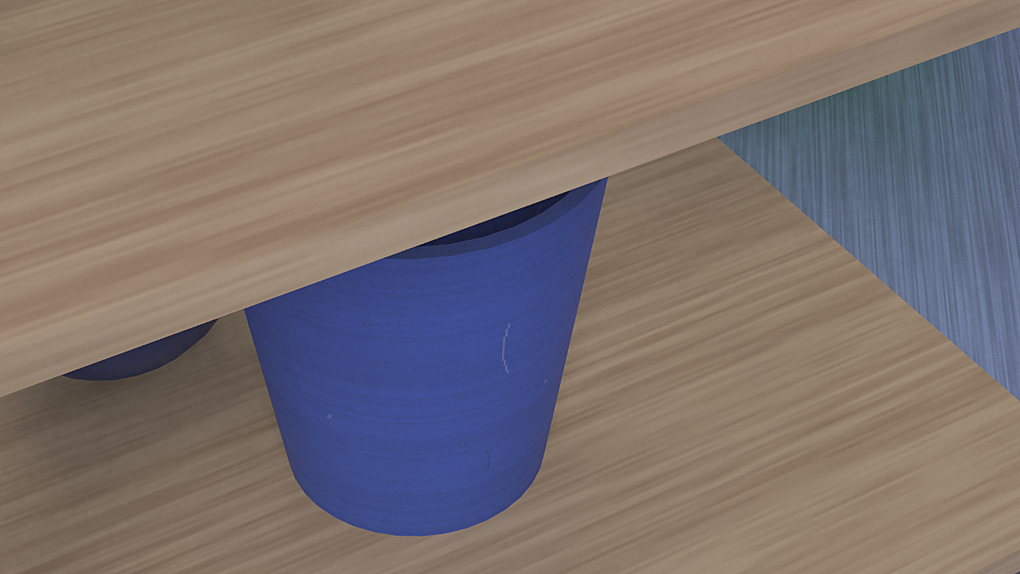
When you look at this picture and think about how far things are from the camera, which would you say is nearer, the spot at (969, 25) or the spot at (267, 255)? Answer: the spot at (267, 255)
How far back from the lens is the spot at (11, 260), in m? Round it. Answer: 0.23m
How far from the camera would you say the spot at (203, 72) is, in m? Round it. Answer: 0.26m
